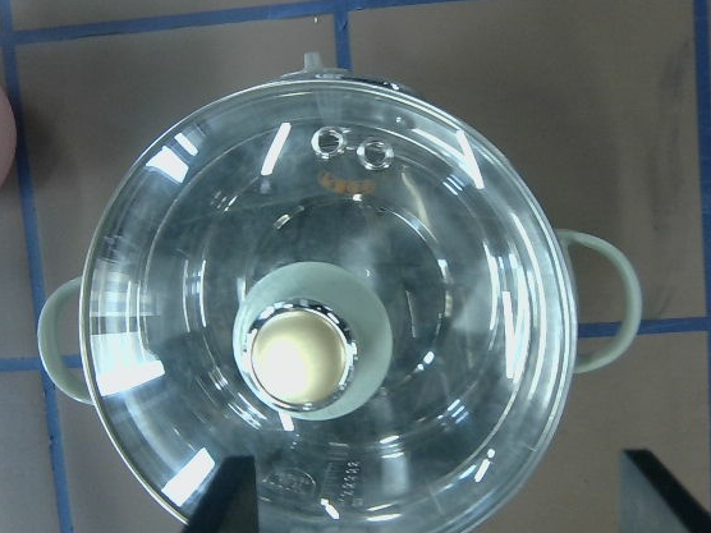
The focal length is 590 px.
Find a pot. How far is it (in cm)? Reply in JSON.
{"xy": [326, 285], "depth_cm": 24.6}
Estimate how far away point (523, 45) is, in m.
0.404
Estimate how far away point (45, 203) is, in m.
0.433
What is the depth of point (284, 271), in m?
0.252
